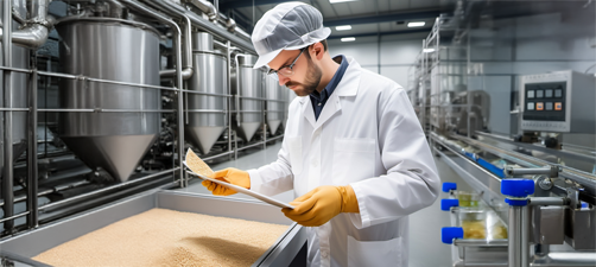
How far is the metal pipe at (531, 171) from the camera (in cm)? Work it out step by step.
Edge pixels: (504, 171), (559, 171)
Actual span ≈ 13.7 cm
Span in pixels = 559 − 504 = 55 px
Focal length ≈ 300 px
Depth = focal length × actual span / span in pixels = 300 × 13.7 / 55 = 74.7 cm
